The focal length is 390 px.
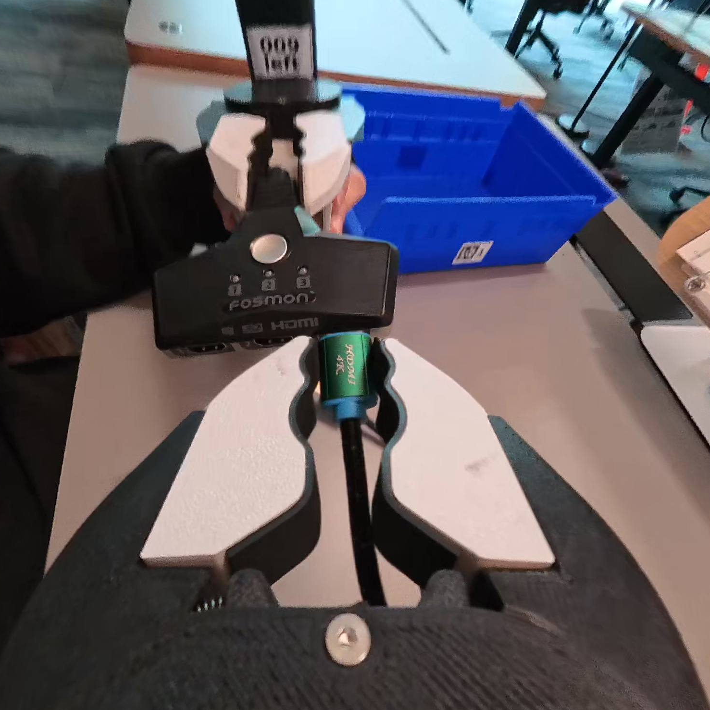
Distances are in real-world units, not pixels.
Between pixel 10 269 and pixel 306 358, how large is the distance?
0.320m

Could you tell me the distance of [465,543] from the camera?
65 millimetres

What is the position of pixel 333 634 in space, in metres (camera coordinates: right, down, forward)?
(-0.003, 0.037, 0.050)

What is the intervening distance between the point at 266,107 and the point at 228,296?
0.158 metres

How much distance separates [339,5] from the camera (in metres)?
0.874

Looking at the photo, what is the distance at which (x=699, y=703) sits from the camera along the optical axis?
47 millimetres

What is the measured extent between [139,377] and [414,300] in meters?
0.277

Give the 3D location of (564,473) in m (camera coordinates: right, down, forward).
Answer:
(0.183, 0.104, 0.340)

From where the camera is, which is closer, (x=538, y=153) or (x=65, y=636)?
(x=65, y=636)

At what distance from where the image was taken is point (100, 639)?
2.01 inches

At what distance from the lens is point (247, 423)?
9.0 cm

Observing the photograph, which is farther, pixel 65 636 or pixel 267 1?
pixel 267 1

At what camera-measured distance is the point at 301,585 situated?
248 mm

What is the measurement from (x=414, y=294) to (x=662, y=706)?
1.311ft

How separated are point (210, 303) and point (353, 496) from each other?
0.083 m

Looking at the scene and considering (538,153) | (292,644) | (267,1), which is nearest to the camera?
(292,644)

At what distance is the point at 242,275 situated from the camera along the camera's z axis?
14.0 centimetres

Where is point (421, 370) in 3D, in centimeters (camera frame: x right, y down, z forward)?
(1.9, 0.5, 11.0)

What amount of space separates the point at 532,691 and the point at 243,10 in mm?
311

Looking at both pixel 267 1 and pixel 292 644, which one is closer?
pixel 292 644

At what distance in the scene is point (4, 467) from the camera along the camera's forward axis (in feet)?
0.969

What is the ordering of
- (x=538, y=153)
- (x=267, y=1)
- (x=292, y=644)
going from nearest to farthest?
1. (x=292, y=644)
2. (x=267, y=1)
3. (x=538, y=153)

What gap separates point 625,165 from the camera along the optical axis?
8.458 feet
